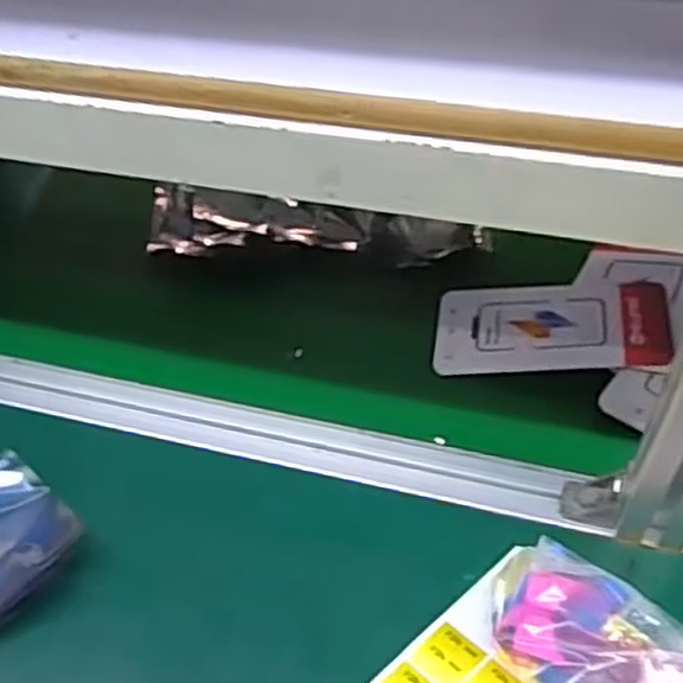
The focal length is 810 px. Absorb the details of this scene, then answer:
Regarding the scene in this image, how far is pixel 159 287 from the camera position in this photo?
852 mm

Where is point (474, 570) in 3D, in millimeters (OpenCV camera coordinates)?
(78, 138, 467)

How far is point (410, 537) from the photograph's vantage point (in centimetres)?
49.2

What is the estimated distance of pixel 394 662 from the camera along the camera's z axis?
423 mm

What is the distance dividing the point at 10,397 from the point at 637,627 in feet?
1.446

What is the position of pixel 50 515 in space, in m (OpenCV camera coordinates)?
(-0.180, 0.109, 0.480)

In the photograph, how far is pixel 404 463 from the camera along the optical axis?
0.542 meters

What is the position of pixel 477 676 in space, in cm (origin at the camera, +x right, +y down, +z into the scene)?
(7.4, 18.3, 41.6)

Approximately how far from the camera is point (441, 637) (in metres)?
0.435

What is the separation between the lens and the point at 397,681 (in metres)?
0.414

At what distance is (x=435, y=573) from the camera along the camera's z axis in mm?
468

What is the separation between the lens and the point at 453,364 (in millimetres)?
590

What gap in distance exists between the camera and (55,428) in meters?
0.546
